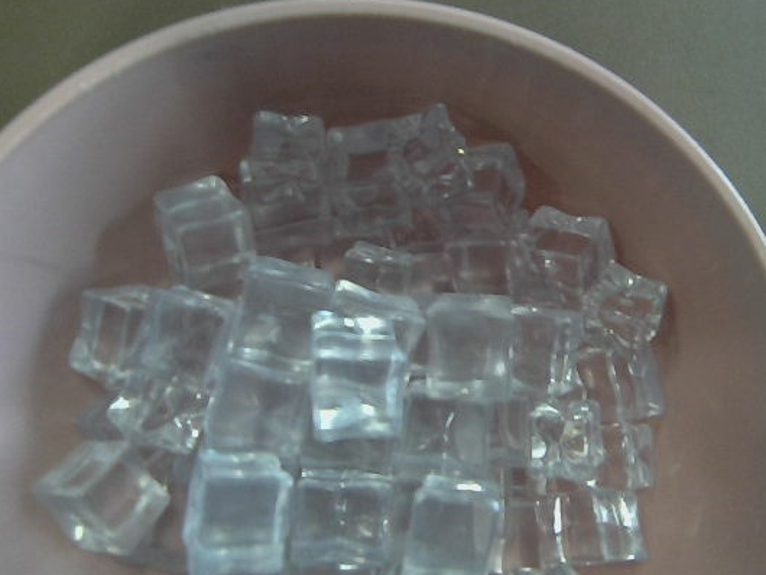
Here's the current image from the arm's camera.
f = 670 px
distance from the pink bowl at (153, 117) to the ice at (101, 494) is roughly 103 millimetres
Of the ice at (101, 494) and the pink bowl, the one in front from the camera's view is the pink bowl.
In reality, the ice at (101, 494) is 27 millimetres wide.
